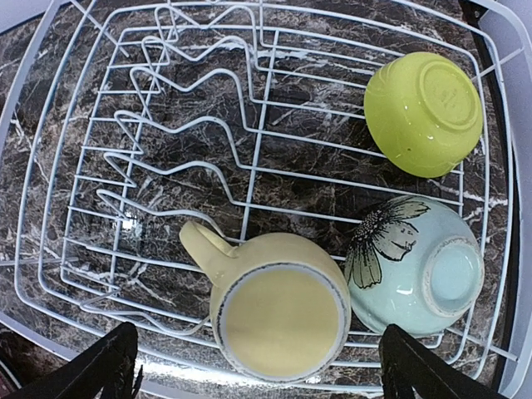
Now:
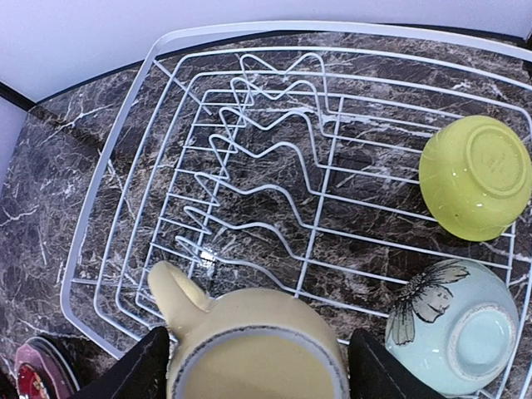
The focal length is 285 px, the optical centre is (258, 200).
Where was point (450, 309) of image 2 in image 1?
[417, 245]
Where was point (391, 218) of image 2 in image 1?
[334, 155]
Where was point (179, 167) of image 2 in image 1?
[95, 116]
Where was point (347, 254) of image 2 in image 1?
[290, 196]
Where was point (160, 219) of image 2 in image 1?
[77, 177]
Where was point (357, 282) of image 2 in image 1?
[303, 225]
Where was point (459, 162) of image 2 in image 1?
[411, 95]
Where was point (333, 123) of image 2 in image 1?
[267, 58]
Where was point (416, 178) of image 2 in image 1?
[361, 113]
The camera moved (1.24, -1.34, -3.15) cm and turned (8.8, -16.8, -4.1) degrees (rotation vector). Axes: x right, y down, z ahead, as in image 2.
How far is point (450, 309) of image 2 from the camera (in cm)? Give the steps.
In image 1: (417, 245)
Lens distortion: too large to triangulate
Estimated depth ≈ 15.0 cm
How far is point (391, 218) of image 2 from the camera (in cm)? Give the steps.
In image 1: (334, 155)
Lens distortion: too large to triangulate
Estimated depth ≈ 25.2 cm
